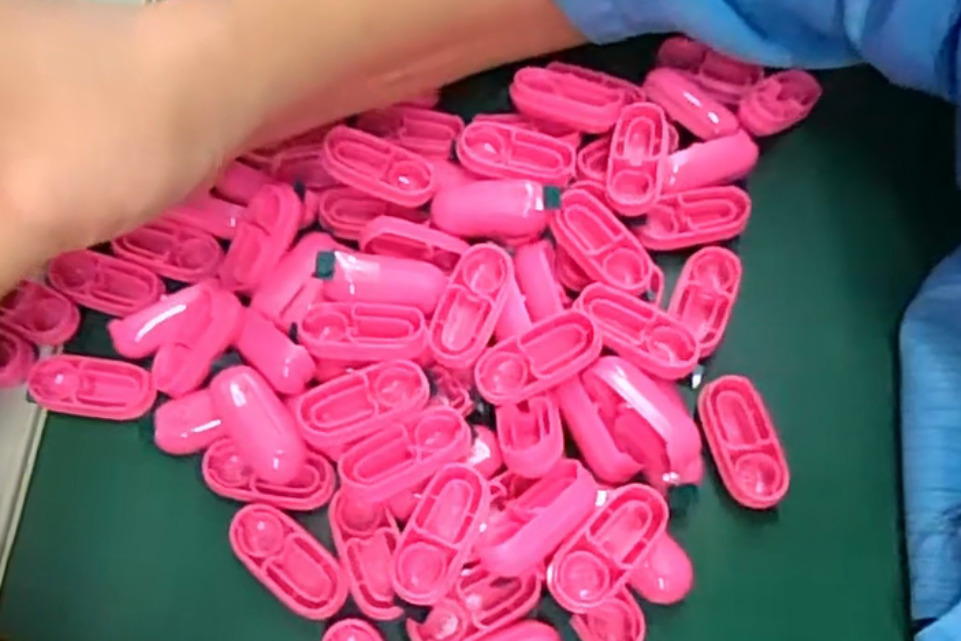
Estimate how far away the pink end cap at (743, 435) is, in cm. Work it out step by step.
Opposite edges: (718, 378), (769, 511)
Physical span ≈ 3.7 cm
Span in the image = sqrt((769 - 718)^2 + (511 - 378)^2) = 142 px
Focal length ≈ 850 px
Depth = focal length * physical span / span in the image = 850 * 3.7 / 142 = 22.1 cm
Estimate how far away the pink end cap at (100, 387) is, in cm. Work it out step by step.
Opposite edges: (28, 378), (157, 396)
Physical span ≈ 3.6 cm
Span in the image = sqrt((157 - 28)^2 + (396 - 378)^2) = 130 px
Depth = focal length * physical span / span in the image = 850 * 3.6 / 130 = 23.5 cm
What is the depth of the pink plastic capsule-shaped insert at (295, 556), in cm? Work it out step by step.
Opposite edges: (236, 512), (340, 611)
Physical span ≈ 3.6 cm
Span in the image = sqrt((340 - 236)^2 + (611 - 512)^2) = 144 px
Depth = focal length * physical span / span in the image = 850 * 3.6 / 144 = 21.2 cm
